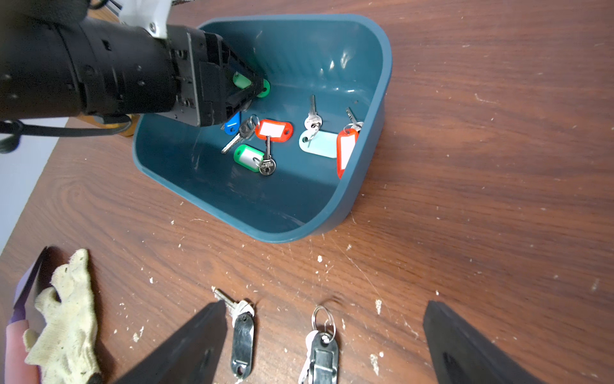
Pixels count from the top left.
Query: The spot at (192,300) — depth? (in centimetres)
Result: approximately 23.1 centimetres
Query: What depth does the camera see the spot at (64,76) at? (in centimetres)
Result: approximately 12.6 centimetres
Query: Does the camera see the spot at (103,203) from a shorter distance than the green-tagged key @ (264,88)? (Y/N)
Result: N
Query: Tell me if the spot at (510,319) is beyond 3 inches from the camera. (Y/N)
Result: Y
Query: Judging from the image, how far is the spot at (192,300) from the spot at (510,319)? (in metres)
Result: approximately 0.274 metres
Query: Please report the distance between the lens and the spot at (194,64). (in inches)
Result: approximately 6.6 inches
